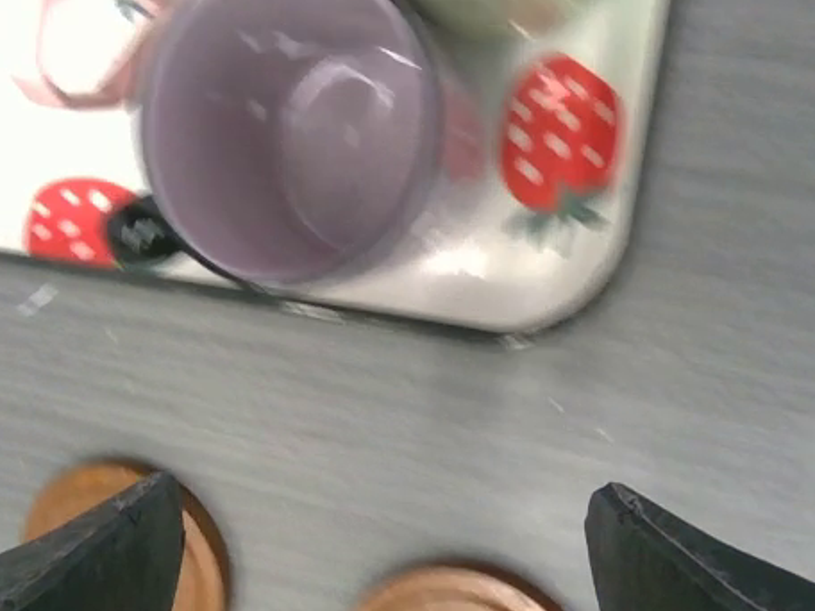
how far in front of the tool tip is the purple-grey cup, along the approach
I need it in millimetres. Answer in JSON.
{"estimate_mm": 191}
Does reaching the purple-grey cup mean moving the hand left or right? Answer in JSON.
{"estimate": "left"}
